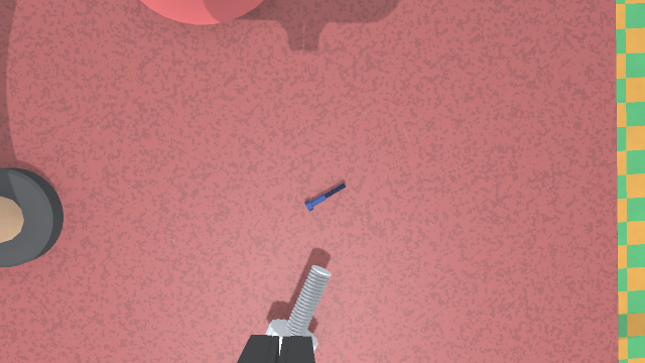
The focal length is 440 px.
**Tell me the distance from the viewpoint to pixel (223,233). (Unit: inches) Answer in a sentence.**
The camera is 16.6 inches from pixel (223,233).

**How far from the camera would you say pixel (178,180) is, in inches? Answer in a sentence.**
It's roughly 16.5 inches from the lens.

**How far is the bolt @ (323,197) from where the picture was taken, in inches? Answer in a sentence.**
The bolt @ (323,197) sits about 16.4 inches away.

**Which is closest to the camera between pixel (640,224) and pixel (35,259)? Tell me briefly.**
Pixel (35,259).

